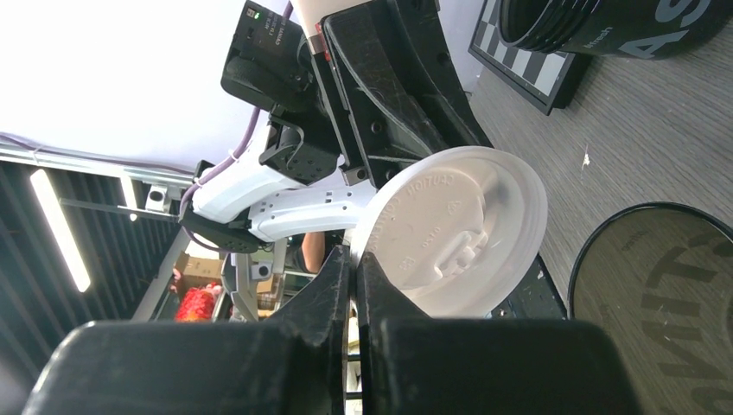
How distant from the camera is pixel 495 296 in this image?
6.77 inches

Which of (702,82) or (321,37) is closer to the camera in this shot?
(321,37)

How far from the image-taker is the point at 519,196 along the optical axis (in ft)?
0.512

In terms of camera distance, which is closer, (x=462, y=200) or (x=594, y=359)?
(x=594, y=359)

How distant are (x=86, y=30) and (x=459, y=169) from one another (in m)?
0.719

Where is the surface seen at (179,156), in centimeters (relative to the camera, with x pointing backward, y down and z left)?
(-74.9, -11.1, 36.7)

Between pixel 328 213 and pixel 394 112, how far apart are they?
30.1cm

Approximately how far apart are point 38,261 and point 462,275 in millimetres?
3229

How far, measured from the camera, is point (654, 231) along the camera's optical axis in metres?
0.162

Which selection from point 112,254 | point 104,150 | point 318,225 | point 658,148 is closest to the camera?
point 658,148

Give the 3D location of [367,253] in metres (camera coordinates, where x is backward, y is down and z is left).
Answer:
(-0.134, 0.015, -0.002)

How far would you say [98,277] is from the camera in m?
2.937

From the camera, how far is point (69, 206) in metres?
2.595

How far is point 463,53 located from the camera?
64.6 centimetres

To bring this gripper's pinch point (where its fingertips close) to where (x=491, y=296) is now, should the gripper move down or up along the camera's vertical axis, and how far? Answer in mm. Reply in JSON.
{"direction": "down", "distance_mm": 21}

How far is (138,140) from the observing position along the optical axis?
0.725 meters

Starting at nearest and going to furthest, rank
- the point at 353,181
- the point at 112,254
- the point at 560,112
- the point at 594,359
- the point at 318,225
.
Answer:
the point at 594,359
the point at 353,181
the point at 560,112
the point at 318,225
the point at 112,254

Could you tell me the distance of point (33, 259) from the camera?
245.6cm

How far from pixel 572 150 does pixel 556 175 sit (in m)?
0.029

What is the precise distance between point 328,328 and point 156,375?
47mm

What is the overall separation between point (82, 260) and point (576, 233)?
11.029 ft

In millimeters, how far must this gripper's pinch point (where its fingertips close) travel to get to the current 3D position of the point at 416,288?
34

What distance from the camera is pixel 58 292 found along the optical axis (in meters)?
2.663

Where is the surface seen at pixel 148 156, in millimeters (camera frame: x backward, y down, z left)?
(-747, -113, 430)

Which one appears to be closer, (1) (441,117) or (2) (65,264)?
(1) (441,117)

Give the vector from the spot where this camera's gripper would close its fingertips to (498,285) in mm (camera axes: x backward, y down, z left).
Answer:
(-22, 16, -65)

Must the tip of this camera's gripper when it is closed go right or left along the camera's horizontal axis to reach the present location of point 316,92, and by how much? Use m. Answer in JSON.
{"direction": "left", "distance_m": 0.033}
